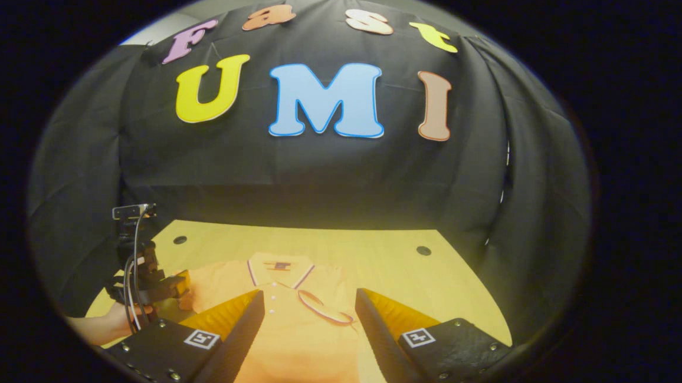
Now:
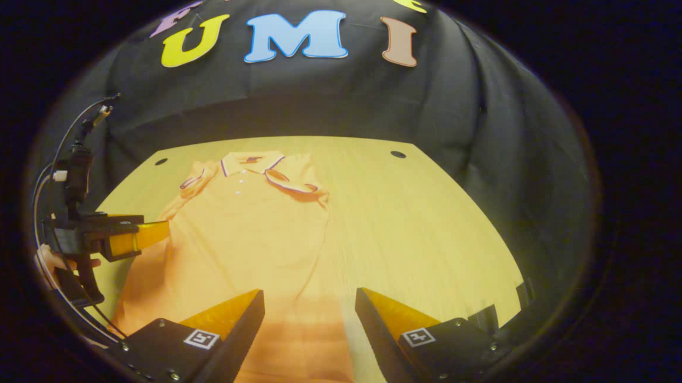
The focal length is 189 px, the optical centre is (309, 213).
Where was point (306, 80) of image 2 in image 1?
[337, 167]
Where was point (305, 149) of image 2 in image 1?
[334, 251]
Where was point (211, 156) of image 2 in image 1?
[235, 250]
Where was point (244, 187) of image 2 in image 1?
[277, 307]
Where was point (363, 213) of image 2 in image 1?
hidden
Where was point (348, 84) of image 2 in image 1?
[380, 171]
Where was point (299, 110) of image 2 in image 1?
[328, 200]
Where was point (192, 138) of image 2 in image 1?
[212, 216]
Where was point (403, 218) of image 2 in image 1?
hidden
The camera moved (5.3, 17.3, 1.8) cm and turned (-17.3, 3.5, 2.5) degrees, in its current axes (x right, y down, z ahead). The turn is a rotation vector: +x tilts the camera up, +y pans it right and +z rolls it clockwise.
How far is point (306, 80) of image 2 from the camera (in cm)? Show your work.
Same point in image 1: (337, 167)
Lens distortion: too large to triangulate
Depth ~ 48.5 cm
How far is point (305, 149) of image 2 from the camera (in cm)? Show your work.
Same point in image 1: (334, 251)
Lens distortion: too large to triangulate
Depth ~ 53.5 cm
